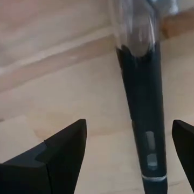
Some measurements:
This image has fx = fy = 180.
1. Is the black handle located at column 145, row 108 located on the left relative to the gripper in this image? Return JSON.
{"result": false}
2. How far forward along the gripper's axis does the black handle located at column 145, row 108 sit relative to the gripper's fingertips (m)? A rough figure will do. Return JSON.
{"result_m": 0.02}
